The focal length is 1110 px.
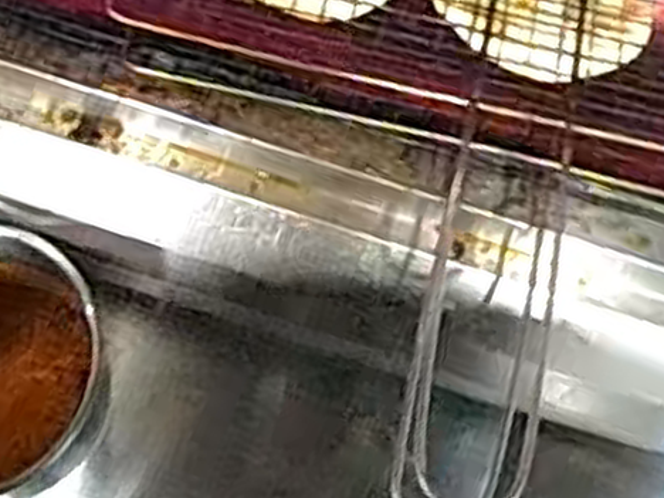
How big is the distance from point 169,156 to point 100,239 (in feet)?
0.419

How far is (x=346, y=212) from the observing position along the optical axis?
579 millimetres

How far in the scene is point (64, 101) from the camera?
1.921 ft

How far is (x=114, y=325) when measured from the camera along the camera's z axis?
709 mm

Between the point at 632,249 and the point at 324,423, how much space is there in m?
0.238

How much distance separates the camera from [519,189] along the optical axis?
1.792ft

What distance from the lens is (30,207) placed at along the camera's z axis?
2.153ft

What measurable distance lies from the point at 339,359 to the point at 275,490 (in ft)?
0.297

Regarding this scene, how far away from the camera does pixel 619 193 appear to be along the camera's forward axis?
1.801ft

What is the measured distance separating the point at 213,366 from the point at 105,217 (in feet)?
0.396

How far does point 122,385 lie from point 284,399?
0.104 m

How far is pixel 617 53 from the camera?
0.524 m

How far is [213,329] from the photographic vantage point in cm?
71.6

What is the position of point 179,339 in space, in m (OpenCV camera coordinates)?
(-0.098, 0.058, 0.715)

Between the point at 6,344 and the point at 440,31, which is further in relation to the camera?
the point at 6,344

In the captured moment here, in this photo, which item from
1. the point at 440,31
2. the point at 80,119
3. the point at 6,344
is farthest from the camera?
the point at 6,344

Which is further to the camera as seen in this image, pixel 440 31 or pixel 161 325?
pixel 161 325

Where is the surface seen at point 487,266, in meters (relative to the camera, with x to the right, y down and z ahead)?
(0.080, 0.008, 0.580)

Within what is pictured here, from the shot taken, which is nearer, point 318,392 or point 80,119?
point 80,119

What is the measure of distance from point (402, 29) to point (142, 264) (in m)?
0.260

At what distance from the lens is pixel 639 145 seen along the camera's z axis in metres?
0.532

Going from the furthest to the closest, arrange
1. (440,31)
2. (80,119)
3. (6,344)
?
(6,344), (80,119), (440,31)

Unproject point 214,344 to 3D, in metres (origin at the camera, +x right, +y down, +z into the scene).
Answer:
(-0.075, 0.060, 0.716)
